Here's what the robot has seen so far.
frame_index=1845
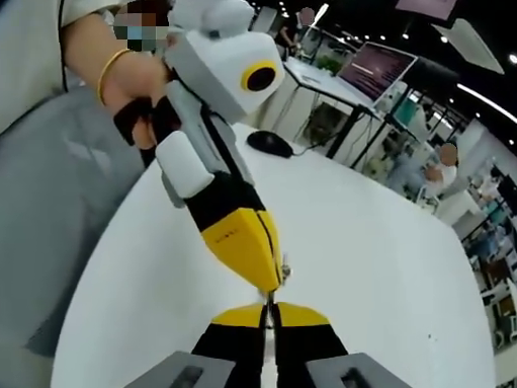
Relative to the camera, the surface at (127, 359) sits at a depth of 133 millimetres.
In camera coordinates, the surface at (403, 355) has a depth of 215 millimetres.
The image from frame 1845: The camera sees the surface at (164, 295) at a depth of 199 millimetres.
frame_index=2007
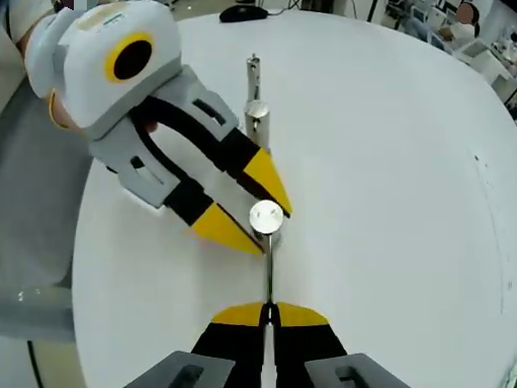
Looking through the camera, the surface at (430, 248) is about 164 millimetres away.
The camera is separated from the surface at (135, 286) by 161 millimetres.
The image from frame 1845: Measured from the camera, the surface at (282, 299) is 244 millimetres away.
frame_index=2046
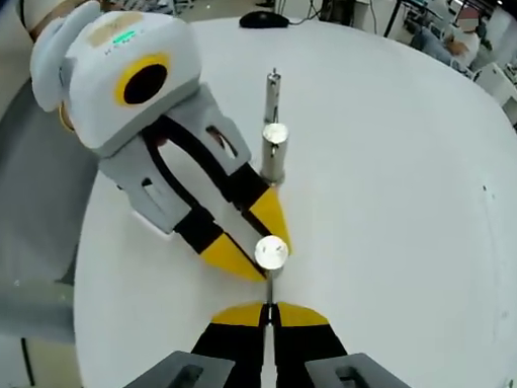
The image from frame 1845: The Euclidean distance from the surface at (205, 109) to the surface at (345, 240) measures 332 millimetres.
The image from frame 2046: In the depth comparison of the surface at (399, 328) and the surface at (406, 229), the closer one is the surface at (399, 328).
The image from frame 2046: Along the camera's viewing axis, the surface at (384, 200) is 197 millimetres out.
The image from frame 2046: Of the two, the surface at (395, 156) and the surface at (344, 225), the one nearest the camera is the surface at (344, 225).
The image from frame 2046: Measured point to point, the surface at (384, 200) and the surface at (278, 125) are 137 millimetres apart.
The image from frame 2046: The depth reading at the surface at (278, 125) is 153 millimetres.
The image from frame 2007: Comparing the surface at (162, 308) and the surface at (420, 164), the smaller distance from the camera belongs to the surface at (162, 308).
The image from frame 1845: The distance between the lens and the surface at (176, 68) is 109 millimetres.
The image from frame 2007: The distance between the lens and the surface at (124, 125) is 108 millimetres.
